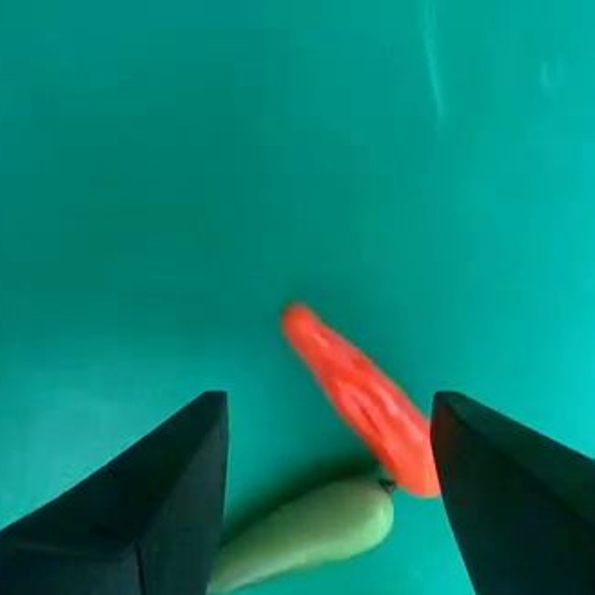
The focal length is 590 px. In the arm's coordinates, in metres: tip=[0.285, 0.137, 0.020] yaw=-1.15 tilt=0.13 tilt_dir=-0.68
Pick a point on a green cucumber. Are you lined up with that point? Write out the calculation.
Green cucumber: at (325, 526)
Where the gripper would land: (329, 387)
Gap right in the picture ~ 0.000 m
Gap up in the picture ~ -0.035 m
Picture right, in the arm's axes = (cos(yaw), sin(yaw)) = (cos(-1.15), sin(-1.15)) = (0.408, -0.913)
Picture up, in the arm's axes = (-sin(yaw), cos(yaw)) = (0.913, 0.408)
Move = gap right * picture right + gap up * picture up = 0.000 * (0.408, -0.913) + (-0.035) * (0.913, 0.408) = (-0.032, -0.014) m
Goal = tip + move = (0.285, 0.137) + (-0.032, -0.014) = (0.253, 0.123) m
Length of the move = sqrt((-0.032)**2 + (-0.014)**2) = 0.035 m
Lined up (within 0.02 m)? 0.035 >= 0.02, so no
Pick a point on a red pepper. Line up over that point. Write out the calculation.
Red pepper: at (374, 407)
Where the gripper would land: (329, 387)
Gap right in the picture ~ 0.009 m
Gap up in the picture ~ -0.004 m
Picture right, in the arm's axes = (cos(yaw), sin(yaw)) = (cos(-1.15), sin(-1.15)) = (0.408, -0.913)
Picture up, in the arm's axes = (-sin(yaw), cos(yaw)) = (0.913, 0.408)
Move = gap right * picture right + gap up * picture up = 0.009 * (0.408, -0.913) + (-0.004) * (0.913, 0.408) = (0.000, -0.010) m
Goal = tip + move = (0.285, 0.137) + (0.000, -0.010) = (0.285, 0.127) m
Length of the move = sqrt(0.000**2 + (-0.010)**2) = 0.010 m
Lined up before moving (within 0.02 m)? 0.010 < 0.02, so yes
